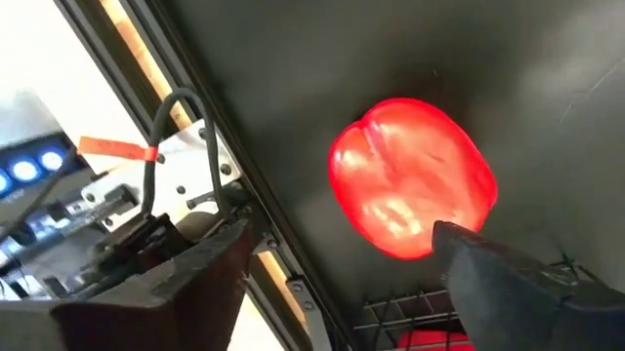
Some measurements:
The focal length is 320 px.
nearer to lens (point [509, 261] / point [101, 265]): point [509, 261]
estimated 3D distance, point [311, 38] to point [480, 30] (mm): 101
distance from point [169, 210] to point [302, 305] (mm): 149
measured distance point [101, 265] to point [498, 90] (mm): 230
